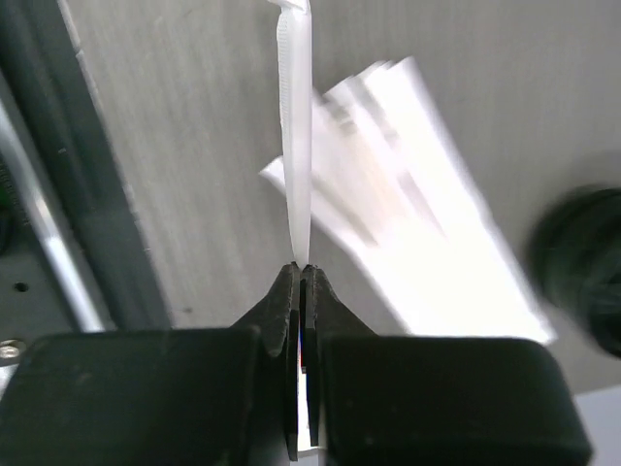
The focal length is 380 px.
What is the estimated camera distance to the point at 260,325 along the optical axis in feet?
0.288

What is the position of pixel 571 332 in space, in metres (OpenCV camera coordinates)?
(0.210, 0.081, 0.304)

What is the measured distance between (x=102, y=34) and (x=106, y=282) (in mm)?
148

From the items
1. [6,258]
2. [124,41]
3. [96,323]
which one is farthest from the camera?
[96,323]

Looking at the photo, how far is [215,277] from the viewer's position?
236 millimetres

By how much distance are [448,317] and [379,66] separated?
17.5 cm

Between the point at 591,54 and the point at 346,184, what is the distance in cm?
15.8

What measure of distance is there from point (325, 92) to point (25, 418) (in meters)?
0.191

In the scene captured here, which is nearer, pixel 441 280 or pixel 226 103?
pixel 226 103

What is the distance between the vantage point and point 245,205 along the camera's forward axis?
0.220 metres

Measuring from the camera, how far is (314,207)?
0.712ft

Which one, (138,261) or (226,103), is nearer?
(226,103)

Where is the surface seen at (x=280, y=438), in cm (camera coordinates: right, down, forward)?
(-0.6, 3.7, 6.9)

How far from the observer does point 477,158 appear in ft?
0.753

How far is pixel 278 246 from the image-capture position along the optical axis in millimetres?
234

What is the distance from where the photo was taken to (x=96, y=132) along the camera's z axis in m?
0.202

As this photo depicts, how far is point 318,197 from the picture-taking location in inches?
8.49
